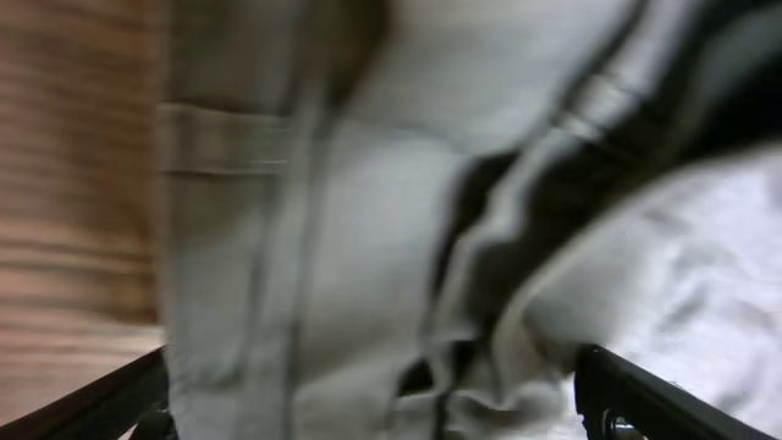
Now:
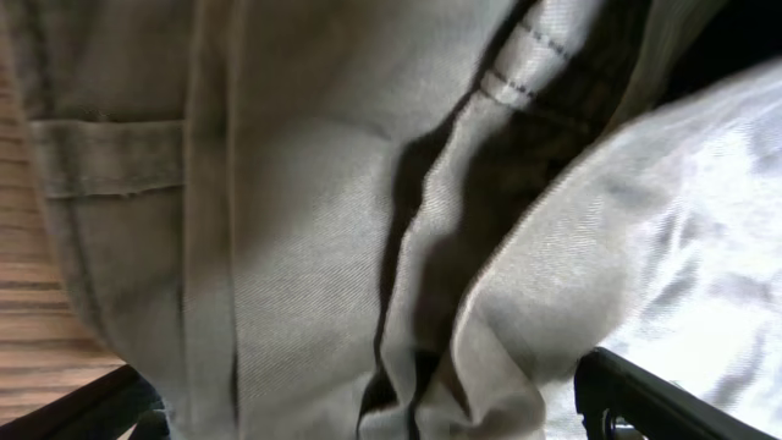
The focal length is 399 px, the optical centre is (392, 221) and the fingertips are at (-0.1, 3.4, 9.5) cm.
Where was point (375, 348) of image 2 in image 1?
[419, 337]
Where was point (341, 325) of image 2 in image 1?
[392, 314]
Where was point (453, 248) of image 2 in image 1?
[504, 255]
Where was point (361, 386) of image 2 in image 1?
[396, 373]
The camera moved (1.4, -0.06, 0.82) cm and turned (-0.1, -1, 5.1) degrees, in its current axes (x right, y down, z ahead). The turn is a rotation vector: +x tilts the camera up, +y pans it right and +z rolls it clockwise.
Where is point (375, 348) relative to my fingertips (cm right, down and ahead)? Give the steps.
In image 1: (419, 337)
Lens distortion: small
Without the rotation = (419, 337) rotated by (0.1, 1, -5.1) degrees = (436, 333)
Disparity in x = 436 - 375 = 61 px
Pixels from centre = 436 - 392 = 44 px
Depth = (focal length * move right - pixels from centre * move ahead) / disparity = (399 * 1.4 - 44 * 0.82) / 61 = (558.6 - 36.08) / 61 = 522.52 / 61 = 8.6 cm
Right of the camera = (x - centre x) * depth / focal length = (375 - 392) * 8.6 / 399 = -0.4 cm
Down from the camera = (y - centre y) * depth / focal length = (348 - 221) * 8.6 / 399 = 2.7 cm
From the fingertips = (right, down, depth) - fingertips = (-0.4, 2.7, 8.6) - (-0.1, 3.4, 9.5) = (-0.3, -0.7, -0.9) cm
If I closed now, would that point be between the fingertips? yes
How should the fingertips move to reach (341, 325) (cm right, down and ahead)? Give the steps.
In image 1: (392, 314)
Lens distortion: small
Without the rotation = (392, 314) rotated by (0.1, 1, -5.1) degrees = (407, 313)
Disparity in x = 407 - 341 = 66 px
Pixels from centre = 407 - 392 = 15 px
Depth = (focal length * move right - pixels from centre * move ahead) / disparity = (399 * 1.4 - 15 * 0.82) / 66 = (558.6 - 12.3) / 66 = 546.3 / 66 = 8.3 cm
Right of the camera = (x - centre x) * depth / focal length = (341 - 392) * 8.3 / 399 = -1.1 cm
Down from the camera = (y - centre y) * depth / focal length = (325 - 221) * 8.3 / 399 = 2.2 cm
From the fingertips = (right, down, depth) - fingertips = (-1.1, 2.2, 8.3) - (-0.1, 3.4, 9.5) = (-1.0, -1.2, -1.2) cm
If I closed now, would that point be between the fingertips? maybe
